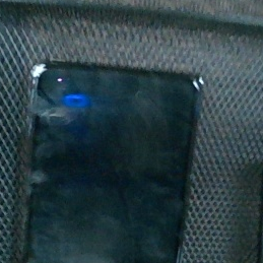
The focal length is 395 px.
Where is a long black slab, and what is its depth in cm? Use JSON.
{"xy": [103, 221], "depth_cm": 17.3}
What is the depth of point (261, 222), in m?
0.18
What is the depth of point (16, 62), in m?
0.17
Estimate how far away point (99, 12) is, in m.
0.15
